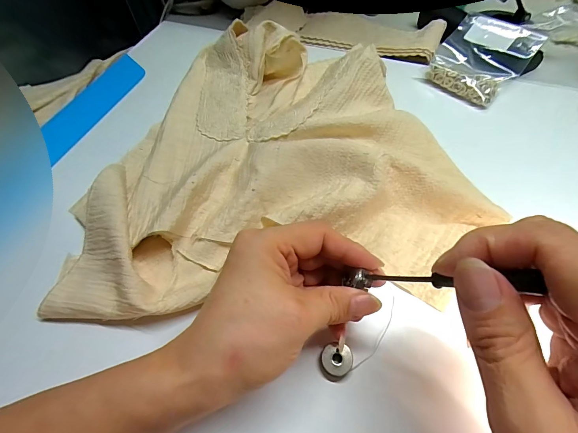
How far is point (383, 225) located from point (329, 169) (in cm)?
6.5

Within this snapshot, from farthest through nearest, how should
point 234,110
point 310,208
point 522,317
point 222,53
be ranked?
point 222,53 > point 234,110 > point 310,208 > point 522,317

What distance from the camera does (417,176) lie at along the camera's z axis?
0.821 feet

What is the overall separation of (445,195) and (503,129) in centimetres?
13.2

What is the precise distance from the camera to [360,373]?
0.669ft

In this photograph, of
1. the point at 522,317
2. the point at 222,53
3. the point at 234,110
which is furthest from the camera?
the point at 222,53

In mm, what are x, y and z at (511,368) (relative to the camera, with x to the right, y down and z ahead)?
(78, 53, 107)

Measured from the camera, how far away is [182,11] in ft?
1.589

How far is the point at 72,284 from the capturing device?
243 mm

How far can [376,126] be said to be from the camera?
28.5cm

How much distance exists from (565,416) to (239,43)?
0.402m

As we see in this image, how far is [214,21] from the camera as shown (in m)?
0.507

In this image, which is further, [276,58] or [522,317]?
[276,58]

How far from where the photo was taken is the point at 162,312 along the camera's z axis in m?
0.216

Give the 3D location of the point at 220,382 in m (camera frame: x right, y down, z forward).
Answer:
(-0.033, 0.079, 0.146)

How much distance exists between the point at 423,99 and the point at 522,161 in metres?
0.120

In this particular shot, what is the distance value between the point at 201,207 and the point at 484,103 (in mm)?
307

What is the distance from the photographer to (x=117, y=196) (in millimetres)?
256

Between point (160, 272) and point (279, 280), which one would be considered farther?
point (160, 272)

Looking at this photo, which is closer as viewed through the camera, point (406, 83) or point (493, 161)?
point (493, 161)

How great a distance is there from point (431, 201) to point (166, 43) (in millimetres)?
450

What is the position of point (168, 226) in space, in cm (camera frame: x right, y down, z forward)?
(-9.2, 0.8, 23.5)

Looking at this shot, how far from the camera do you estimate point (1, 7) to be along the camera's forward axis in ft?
1.920
